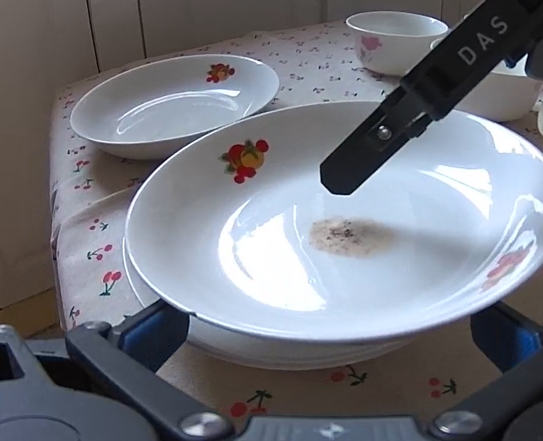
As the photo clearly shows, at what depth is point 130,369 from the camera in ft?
0.264

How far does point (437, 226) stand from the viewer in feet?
0.589

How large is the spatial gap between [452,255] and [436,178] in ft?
0.152

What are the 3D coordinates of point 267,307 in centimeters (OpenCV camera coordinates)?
(-0.2, 3.1, 15.5)

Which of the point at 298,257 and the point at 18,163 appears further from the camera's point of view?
the point at 18,163

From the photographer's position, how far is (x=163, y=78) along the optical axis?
0.415 metres

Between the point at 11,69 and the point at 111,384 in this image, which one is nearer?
the point at 111,384

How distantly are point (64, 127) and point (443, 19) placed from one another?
98.9cm

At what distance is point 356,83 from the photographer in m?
0.414

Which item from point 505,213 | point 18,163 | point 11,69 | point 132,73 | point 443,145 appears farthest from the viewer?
point 18,163

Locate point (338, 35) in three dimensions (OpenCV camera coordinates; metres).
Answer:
(0.088, -0.257, 0.561)

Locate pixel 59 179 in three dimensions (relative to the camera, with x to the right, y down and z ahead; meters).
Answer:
(-0.173, -0.030, 0.321)

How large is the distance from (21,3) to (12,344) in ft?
2.251

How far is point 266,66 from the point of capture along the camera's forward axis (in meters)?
0.377

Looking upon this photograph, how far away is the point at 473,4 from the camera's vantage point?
2.922ft

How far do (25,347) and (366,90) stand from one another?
384mm

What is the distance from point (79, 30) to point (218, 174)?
591 mm

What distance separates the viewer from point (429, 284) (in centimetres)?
15.9

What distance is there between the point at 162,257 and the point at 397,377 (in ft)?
0.350

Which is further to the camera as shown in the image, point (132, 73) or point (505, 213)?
point (132, 73)

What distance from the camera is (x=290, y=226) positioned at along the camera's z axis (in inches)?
7.67

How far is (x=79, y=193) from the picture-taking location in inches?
11.84

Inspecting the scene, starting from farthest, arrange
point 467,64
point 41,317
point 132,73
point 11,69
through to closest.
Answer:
point 41,317 → point 11,69 → point 132,73 → point 467,64
